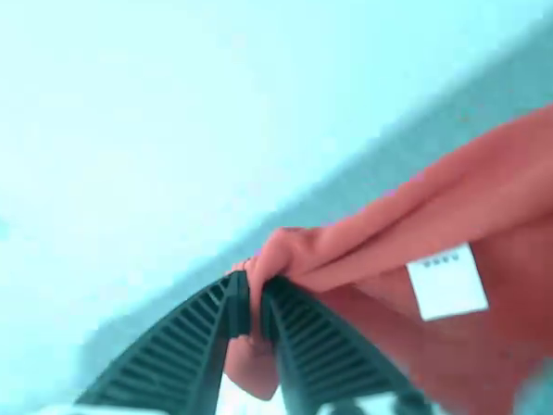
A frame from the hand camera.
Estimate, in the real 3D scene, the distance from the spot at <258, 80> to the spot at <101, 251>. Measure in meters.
about 0.347 meters
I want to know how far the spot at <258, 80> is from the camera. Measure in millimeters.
about 504 millimeters
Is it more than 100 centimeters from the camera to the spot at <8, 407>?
no
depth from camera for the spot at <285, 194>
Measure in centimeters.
about 58.2 centimeters
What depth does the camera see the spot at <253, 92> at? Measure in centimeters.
about 51.3 centimeters
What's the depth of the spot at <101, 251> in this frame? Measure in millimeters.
about 625 millimeters
